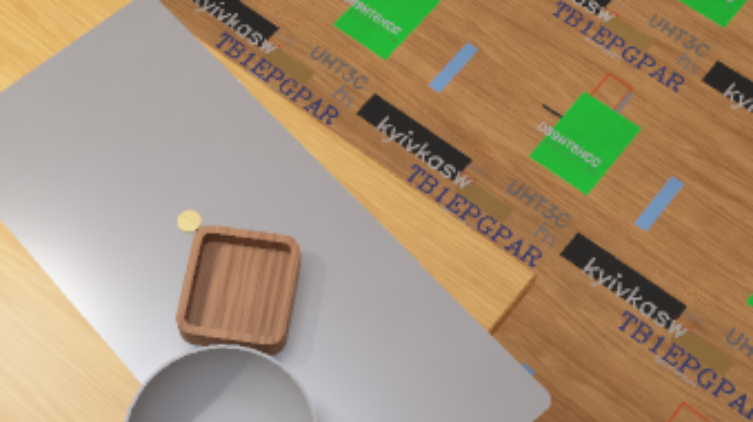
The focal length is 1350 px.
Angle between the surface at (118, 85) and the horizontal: 0°
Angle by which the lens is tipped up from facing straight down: 27°
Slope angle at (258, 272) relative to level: 0°
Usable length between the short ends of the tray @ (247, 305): 93 millimeters
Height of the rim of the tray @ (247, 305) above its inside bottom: 20 millimeters
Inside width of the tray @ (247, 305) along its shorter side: 84 millimeters
